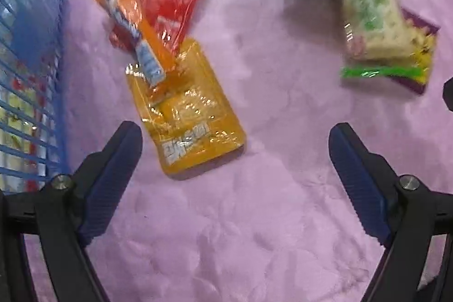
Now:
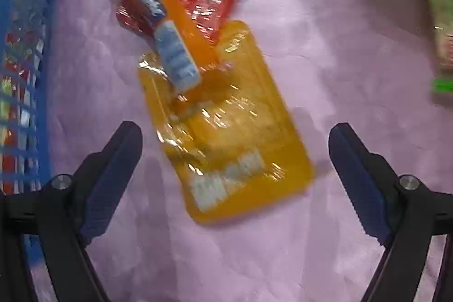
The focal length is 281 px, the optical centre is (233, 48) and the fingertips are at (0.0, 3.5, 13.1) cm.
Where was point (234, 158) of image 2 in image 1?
[190, 127]
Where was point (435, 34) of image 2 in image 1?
[344, 34]
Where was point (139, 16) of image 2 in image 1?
[124, 39]
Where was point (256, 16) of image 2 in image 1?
[204, 34]
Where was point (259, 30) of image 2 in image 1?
[206, 43]
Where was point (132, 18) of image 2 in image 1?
[120, 40]
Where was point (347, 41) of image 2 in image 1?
[271, 46]
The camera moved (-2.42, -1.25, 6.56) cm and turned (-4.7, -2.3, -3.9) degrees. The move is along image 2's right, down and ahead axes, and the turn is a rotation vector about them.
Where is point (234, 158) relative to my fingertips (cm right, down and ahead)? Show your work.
Match in image 1: (190, 127)
Lens distortion: small
With the camera's turn undone = (190, 127) rotated by (4.7, 2.3, 3.9) degrees = (198, 100)
Shift in y = 100 - 158 = -58 px
Pixels from centre = 100 - 48 = 52 px
Depth = (focal length * move down - pixels from centre * move ahead) / shift = (281 * (-1.25) - 52 * 6.56) / (-58) = (-351.25 - 341.12) / (-58) = -692.37 / (-58) = 11.9 cm
Right of the camera ~ 0.0 cm
Down from the camera ~ 4.9 cm
From the fingertips = (right, down, depth) - fingertips = (0.0, 4.9, 11.9) - (0.0, 3.5, 13.1) = (0.0, 1.4, -1.2) cm
Is that point where the fingertips would close? maybe
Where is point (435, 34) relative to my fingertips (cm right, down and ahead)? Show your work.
Match in image 1: (344, 34)
Lens distortion: too large to triangulate
Estimated depth ~ 14.4 cm
Right of the camera ~ 12.7 cm
Down from the camera ~ -0.9 cm
From the fingertips = (right, down, depth) - fingertips = (12.7, -0.9, 14.4) - (0.0, 3.5, 13.1) = (12.7, -4.4, 1.3) cm
Is that point where the fingertips would close? no
